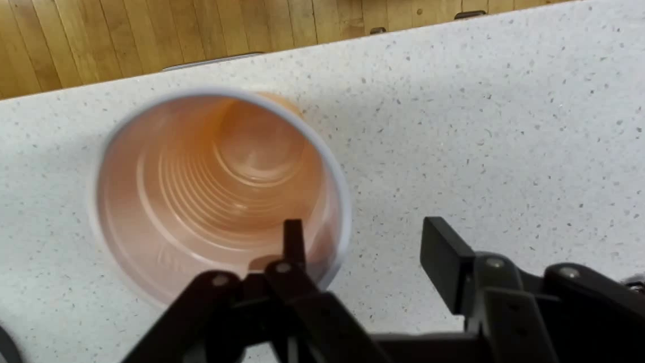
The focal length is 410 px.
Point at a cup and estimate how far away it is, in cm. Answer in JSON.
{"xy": [344, 208], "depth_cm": 13.7}
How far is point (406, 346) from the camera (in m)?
0.091
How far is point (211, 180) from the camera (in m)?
0.238
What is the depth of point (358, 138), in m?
0.249
